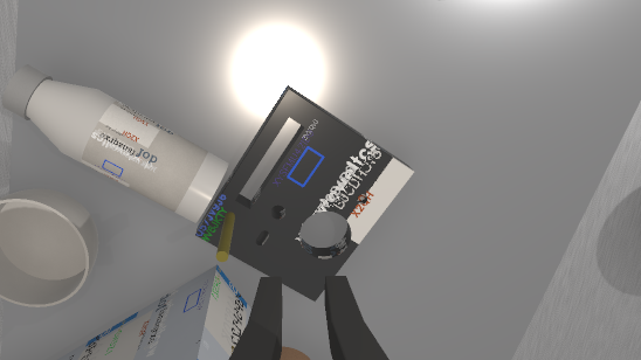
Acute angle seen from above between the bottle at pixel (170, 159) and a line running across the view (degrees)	33
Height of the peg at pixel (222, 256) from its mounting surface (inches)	2.4
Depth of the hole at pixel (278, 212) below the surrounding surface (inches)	0.5
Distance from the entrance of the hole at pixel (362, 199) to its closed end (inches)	0.3
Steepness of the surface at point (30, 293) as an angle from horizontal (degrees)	87
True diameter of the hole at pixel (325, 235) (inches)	1.4
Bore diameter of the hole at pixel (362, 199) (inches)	0.3
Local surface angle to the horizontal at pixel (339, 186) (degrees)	0
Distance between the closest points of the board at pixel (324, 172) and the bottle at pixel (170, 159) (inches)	0.2
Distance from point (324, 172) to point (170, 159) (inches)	3.9
